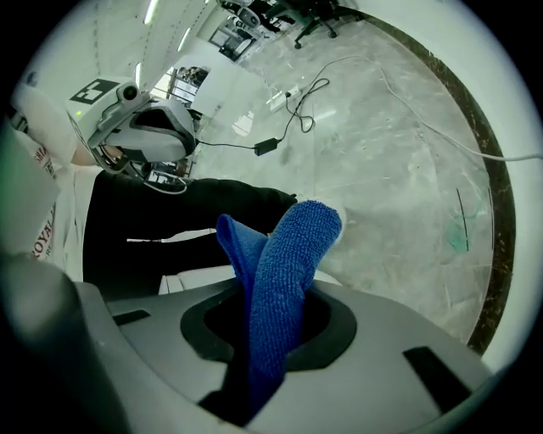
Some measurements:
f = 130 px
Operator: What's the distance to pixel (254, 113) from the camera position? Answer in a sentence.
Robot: Pixel (254, 113) has a depth from the camera of 929 mm.
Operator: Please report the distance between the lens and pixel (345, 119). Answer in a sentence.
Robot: In this image, the depth of pixel (345, 119) is roughly 406 mm.
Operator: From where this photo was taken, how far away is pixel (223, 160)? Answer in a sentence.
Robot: From where the picture was taken, pixel (223, 160) is about 1225 mm away.
